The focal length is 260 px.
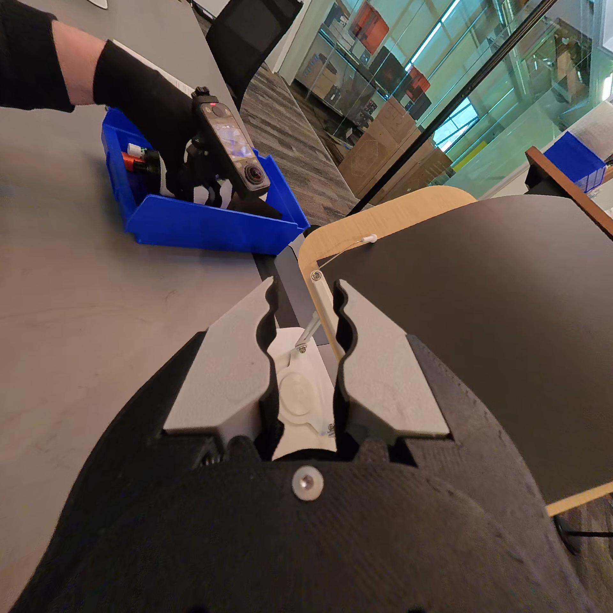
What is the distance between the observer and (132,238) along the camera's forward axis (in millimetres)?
380

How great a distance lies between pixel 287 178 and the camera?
241.6 cm

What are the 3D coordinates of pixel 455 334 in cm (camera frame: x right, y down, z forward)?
(15.2, 2.9, 26.3)

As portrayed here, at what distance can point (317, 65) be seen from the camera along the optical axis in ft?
13.606

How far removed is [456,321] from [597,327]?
14.0 cm

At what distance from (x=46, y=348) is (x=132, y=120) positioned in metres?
0.279

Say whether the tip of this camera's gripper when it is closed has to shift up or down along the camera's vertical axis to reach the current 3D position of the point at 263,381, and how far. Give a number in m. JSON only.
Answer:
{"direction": "down", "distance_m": 0.036}

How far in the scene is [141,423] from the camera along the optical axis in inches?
2.51

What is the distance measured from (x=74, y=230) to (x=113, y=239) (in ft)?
0.134

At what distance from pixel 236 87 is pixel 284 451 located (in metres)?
1.492

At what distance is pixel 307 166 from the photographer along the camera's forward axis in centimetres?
290.9

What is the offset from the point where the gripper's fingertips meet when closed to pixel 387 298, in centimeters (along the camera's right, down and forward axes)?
(9.0, 0.5, 13.3)

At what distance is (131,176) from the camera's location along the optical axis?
0.433 meters

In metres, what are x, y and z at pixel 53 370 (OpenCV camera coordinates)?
(-0.249, 0.063, 0.253)

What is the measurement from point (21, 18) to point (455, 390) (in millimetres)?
442

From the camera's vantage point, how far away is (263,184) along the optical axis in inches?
12.63

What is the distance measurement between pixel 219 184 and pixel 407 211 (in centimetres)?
27.5

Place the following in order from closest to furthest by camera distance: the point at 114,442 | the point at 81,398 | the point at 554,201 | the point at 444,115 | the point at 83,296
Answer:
the point at 114,442, the point at 81,398, the point at 83,296, the point at 554,201, the point at 444,115

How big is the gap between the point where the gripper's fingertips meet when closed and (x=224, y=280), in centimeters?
32.2

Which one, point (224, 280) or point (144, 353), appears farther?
point (224, 280)

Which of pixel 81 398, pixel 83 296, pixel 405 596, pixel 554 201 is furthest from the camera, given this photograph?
pixel 554 201

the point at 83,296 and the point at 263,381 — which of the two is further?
the point at 83,296

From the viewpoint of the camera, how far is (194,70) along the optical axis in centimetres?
84.9

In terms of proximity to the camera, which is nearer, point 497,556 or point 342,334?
point 497,556

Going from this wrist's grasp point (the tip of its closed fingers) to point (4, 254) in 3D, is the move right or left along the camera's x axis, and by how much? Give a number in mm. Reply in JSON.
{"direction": "left", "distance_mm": 328}

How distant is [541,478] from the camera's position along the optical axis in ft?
0.692

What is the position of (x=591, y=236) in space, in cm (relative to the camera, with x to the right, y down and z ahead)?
(39.0, -9.5, 35.2)
